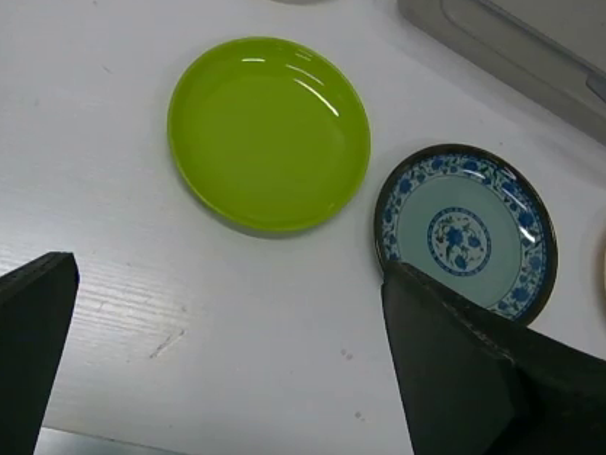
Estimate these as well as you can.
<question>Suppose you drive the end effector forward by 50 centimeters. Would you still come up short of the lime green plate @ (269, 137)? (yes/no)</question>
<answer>No</answer>
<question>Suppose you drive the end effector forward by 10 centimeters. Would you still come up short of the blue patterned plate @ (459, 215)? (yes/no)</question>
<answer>Yes</answer>
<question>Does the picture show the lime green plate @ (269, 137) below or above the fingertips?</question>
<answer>Above</answer>
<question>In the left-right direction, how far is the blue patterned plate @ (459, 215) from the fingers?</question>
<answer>Right by 16.7 centimeters</answer>
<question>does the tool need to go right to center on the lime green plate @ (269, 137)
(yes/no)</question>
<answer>Yes</answer>
